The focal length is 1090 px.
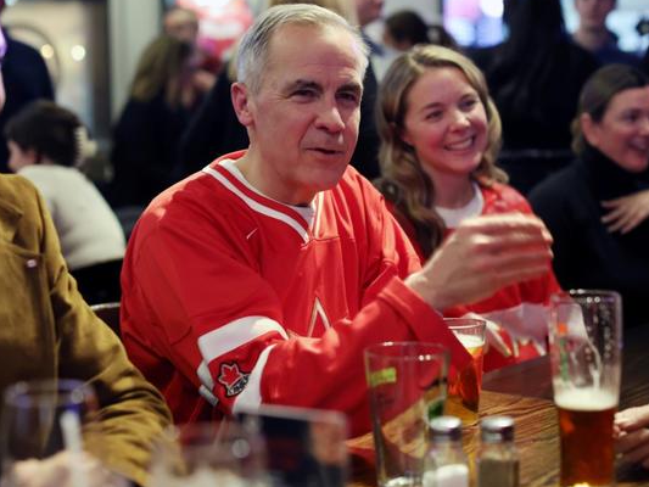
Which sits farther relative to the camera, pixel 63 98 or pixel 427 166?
pixel 63 98

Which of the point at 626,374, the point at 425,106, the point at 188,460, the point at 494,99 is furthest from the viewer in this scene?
the point at 494,99

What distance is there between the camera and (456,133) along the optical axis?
2.94m

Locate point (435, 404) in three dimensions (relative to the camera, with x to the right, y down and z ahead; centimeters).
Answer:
(13, 19, 131)

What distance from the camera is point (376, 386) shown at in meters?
1.33

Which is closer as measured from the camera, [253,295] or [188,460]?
[188,460]

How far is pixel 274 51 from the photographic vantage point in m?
1.97

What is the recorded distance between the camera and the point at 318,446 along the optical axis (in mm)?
907

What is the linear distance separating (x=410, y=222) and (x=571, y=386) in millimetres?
1504

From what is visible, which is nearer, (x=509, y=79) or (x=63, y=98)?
(x=509, y=79)

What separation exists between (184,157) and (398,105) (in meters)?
1.08

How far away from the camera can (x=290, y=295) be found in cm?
194

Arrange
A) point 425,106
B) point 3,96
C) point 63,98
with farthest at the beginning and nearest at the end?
point 63,98 > point 425,106 > point 3,96

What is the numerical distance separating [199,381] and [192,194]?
1.07 feet

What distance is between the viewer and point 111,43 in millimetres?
6911

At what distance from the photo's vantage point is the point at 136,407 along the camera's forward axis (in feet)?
5.09

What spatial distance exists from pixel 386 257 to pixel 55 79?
503 centimetres

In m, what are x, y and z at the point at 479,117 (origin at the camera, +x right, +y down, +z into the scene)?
(0.42, -0.35, 2.98)

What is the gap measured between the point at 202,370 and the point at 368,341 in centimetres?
34

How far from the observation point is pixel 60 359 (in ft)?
5.20

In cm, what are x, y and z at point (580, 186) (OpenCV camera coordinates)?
(81, -18, 342)

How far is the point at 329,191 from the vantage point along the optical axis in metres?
2.15
